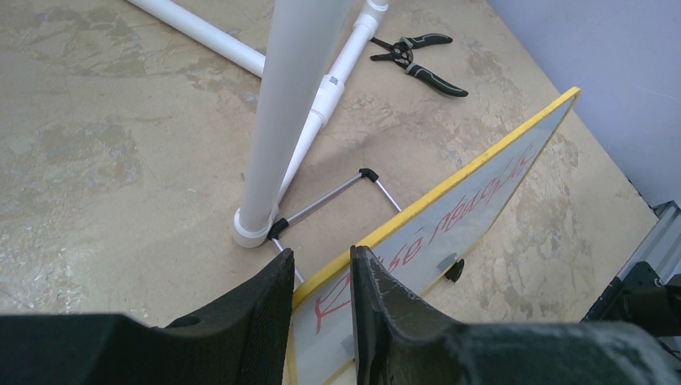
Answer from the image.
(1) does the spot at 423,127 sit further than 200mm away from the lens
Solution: yes
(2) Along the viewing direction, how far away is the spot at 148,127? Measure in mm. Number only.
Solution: 356
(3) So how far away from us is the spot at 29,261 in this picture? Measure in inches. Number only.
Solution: 11.0
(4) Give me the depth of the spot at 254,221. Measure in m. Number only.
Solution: 0.281
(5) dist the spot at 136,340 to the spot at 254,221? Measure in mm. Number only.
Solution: 251
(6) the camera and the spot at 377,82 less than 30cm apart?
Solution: no
